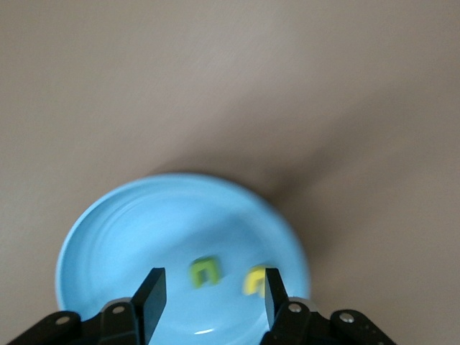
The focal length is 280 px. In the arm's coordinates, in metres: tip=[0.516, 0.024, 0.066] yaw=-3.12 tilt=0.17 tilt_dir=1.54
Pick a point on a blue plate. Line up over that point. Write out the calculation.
Blue plate: pixel (200, 226)
Where the gripper would land: (220, 231)
Error right in the image ≈ -0.016 m
Error up in the image ≈ 0.003 m
Image right, in the arm's axes = (cos(yaw), sin(yaw)) = (cos(-3.12), sin(-3.12)) = (-1.000, -0.022)
Image up, in the arm's axes = (-sin(yaw), cos(yaw)) = (0.022, -1.000)
Move = error right × image right + error up × image up = -0.016 × (-1.000, -0.022) + 0.003 × (0.022, -1.000) = (0.016, -0.003) m
Goal = tip + move = (0.516, 0.024) + (0.016, -0.003) = (0.532, 0.021) m
Distance to move = √(0.016² + (-0.003)²) = 0.016 m
Lined up already (within 0.02 m)? 0.016 < 0.02, so yes
